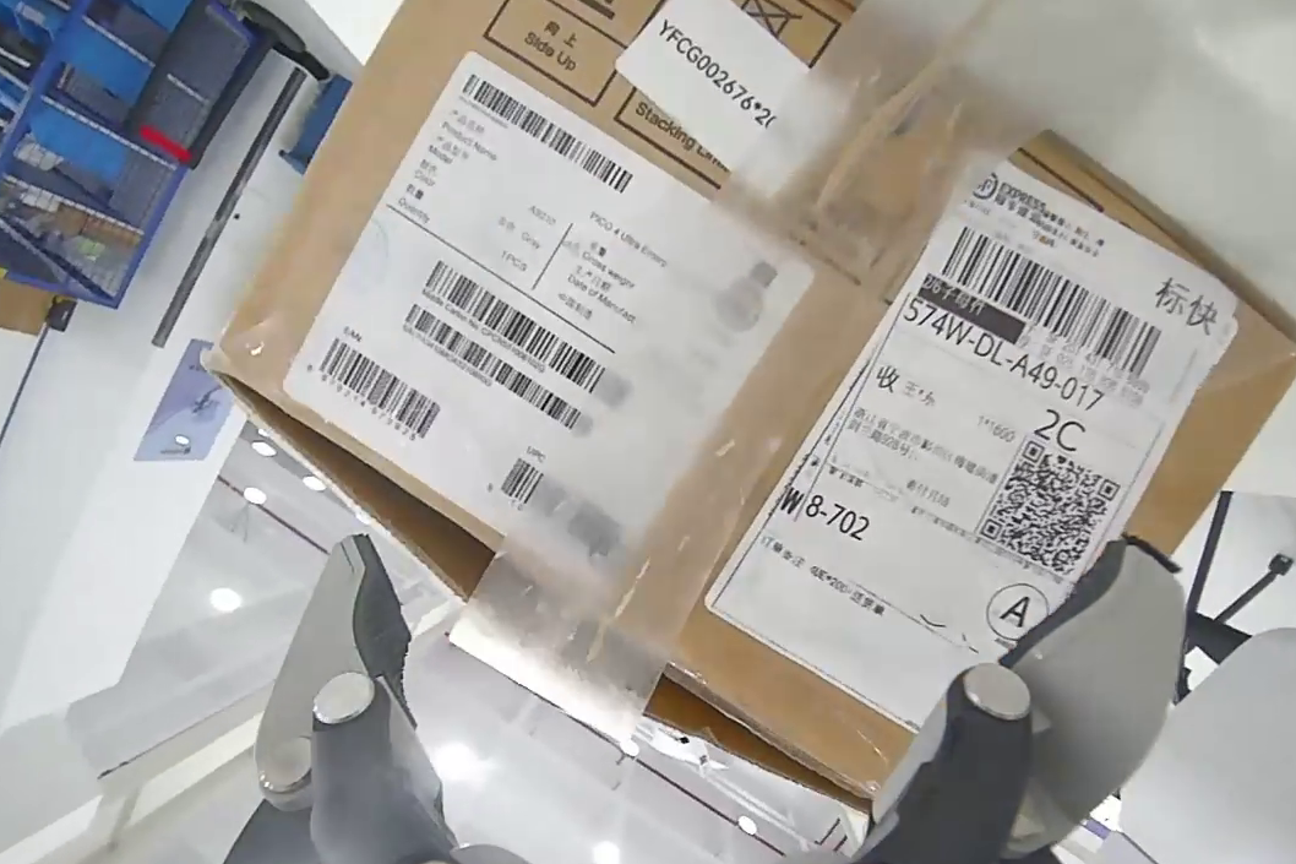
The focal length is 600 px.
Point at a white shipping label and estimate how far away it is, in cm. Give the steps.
Pixel: (1011, 407)
Edge pixels: (837, 684), (1123, 226)
Apparent size = √((1123 - 837)² + (684 - 226)²) = 540 px
Real size ≈ 13.2 cm
Depth = focal length · real size / apparent size = 600 · 13.2 / 540 = 14.7 cm
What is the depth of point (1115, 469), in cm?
14.1
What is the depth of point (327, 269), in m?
0.148
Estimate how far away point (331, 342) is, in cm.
15.0
